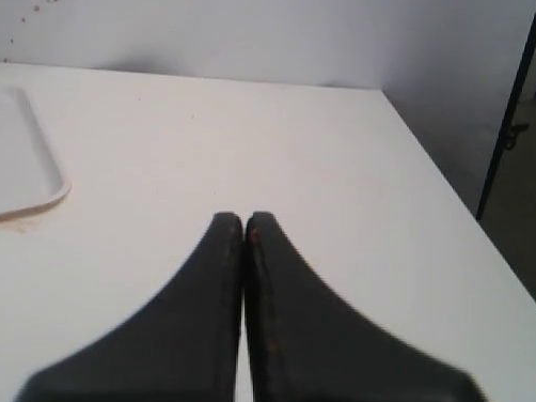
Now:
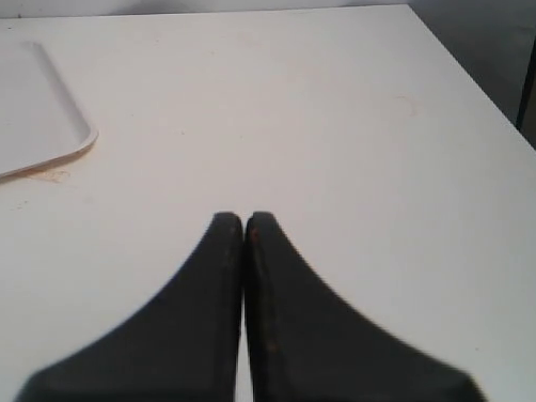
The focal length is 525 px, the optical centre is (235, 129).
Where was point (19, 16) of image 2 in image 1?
[5, 61]
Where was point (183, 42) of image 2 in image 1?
[165, 103]
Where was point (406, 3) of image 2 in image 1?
[380, 89]
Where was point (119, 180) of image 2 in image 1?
[86, 236]
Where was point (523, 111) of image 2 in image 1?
[484, 204]
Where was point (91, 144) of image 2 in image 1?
[63, 197]
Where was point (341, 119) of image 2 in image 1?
[312, 195]
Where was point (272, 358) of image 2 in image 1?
on the gripper
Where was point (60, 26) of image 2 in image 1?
[45, 74]
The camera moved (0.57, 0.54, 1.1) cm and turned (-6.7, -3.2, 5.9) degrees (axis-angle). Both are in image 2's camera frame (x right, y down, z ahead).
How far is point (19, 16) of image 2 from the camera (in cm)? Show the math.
In image 1: (5, 61)
Lens distortion: small
Corrected for the turn = (5, 61) rotated by (6.7, 3.2, -5.9) degrees = (26, 22)
Shift in x = 26 − 19 = 7 px, too small to triangulate
Depth by eye ≈ 72.4 cm
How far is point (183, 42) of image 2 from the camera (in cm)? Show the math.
In image 1: (165, 103)
Lens distortion: small
Corrected for the turn = (165, 103) rotated by (6.7, 3.2, -5.9) degrees = (188, 47)
Shift in x = 188 − 183 = 5 px, too small to triangulate
Depth by eye ≈ 65.2 cm
